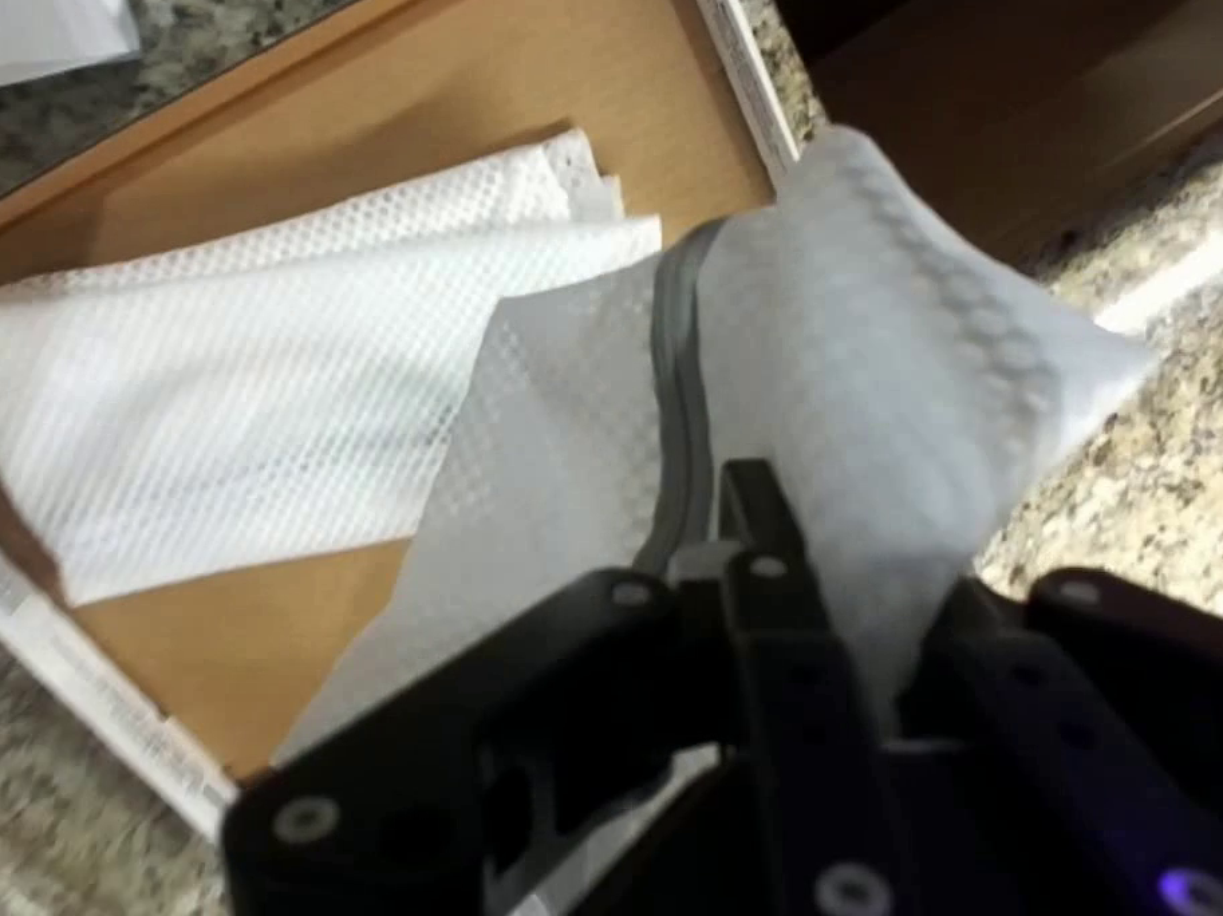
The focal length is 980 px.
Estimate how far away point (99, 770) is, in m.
0.46
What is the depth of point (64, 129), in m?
0.39
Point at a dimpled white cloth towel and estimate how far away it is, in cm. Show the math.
Pixel: (214, 385)
Edge pixels: (275, 224), (363, 543)
Size in the image = √((363 − 275)² + (543 − 224)²) = 331 px
Physical size ≈ 14.7 cm
Distance = focal length × physical size / size in the image = 980 × 14.7 / 331 = 43.5 cm
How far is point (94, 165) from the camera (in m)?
0.39
